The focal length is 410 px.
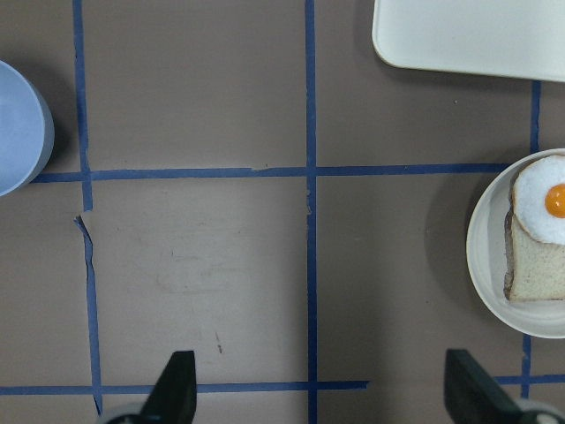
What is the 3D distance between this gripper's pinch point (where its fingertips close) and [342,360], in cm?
32.3

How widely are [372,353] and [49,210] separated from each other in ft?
1.279

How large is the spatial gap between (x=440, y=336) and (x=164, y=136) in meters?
0.376

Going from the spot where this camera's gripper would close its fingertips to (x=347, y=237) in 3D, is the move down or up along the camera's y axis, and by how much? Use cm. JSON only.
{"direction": "up", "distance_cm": 3.0}

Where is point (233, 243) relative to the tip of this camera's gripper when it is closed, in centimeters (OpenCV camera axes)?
(-7.0, -2.3, 28.8)

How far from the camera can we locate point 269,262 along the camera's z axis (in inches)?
17.73

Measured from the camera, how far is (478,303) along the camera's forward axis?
455mm

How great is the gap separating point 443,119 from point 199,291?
1.065ft

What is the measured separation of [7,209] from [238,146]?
262mm

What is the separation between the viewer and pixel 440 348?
0.459 meters

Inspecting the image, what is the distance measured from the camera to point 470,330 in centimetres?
45.8

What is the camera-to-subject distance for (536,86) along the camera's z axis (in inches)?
17.19

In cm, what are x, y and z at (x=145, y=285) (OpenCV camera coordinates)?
(-15.6, 8.2, 45.1)

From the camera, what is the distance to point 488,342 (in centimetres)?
45.9

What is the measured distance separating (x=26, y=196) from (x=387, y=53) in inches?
16.45

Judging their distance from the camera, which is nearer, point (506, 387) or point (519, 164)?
point (519, 164)

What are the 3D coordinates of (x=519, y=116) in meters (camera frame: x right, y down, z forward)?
(0.251, -0.102, 0.439)

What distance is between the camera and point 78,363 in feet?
1.501

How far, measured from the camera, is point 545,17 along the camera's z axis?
42.9 cm

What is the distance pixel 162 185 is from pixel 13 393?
0.964ft

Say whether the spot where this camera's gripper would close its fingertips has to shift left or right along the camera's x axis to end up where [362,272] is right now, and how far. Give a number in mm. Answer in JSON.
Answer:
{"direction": "right", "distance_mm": 72}

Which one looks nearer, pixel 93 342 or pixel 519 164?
pixel 519 164

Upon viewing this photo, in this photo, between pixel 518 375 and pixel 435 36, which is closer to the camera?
pixel 435 36

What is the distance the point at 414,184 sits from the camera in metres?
0.444

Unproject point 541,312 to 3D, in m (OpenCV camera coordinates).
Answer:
(0.281, 0.111, 0.448)
